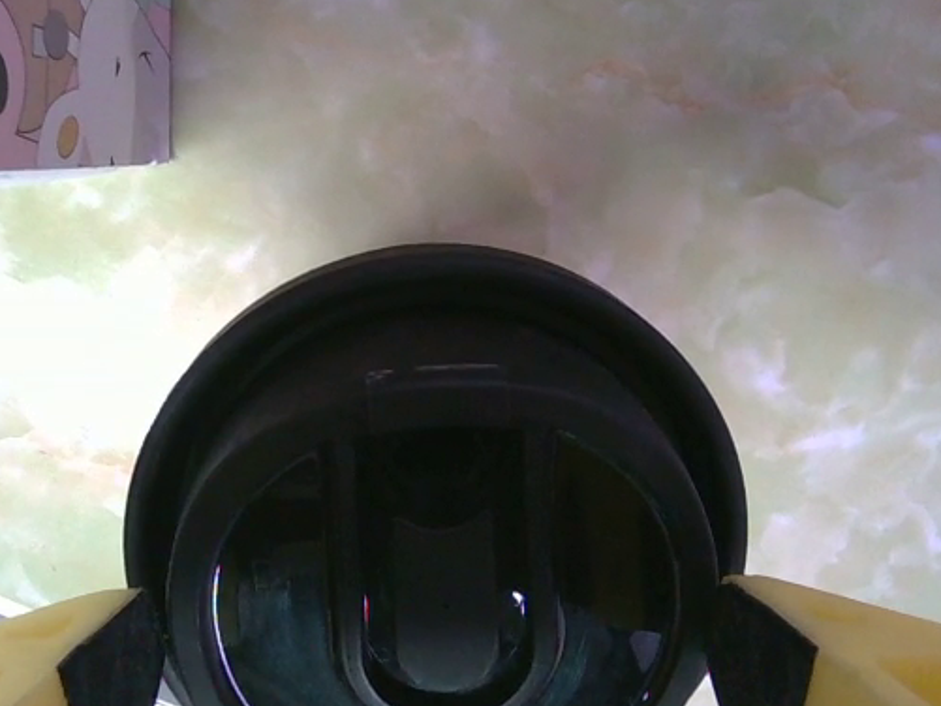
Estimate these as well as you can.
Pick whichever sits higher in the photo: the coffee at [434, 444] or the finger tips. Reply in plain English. The coffee at [434, 444] is higher in the photo.
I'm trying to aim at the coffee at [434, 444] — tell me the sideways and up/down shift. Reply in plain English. You'd go 0 millimeters right and 21 millimeters up.
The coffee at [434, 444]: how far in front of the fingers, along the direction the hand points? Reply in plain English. Around 8 millimeters to go.
